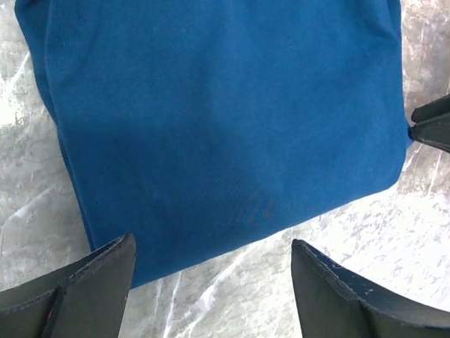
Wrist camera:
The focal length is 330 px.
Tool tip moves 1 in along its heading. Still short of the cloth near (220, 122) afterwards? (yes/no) Yes
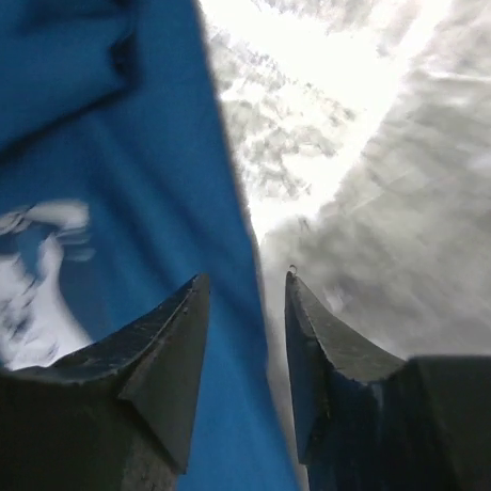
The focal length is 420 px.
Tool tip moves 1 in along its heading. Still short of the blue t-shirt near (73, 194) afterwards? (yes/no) Yes
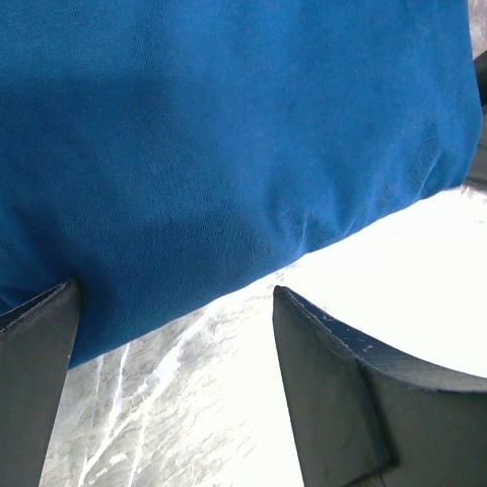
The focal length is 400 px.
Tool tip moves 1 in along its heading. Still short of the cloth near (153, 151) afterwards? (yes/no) Yes
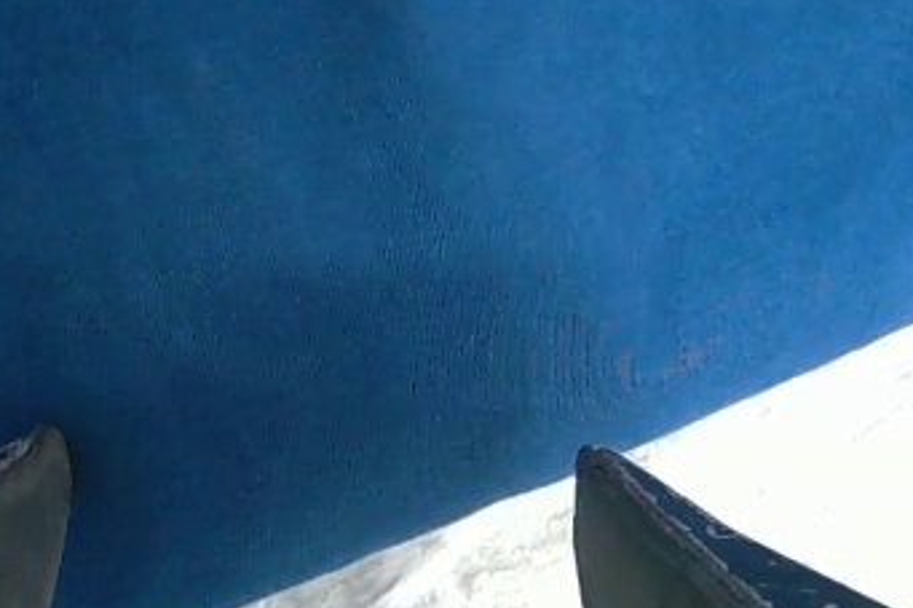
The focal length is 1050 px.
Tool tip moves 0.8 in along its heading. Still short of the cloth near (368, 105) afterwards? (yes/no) Yes
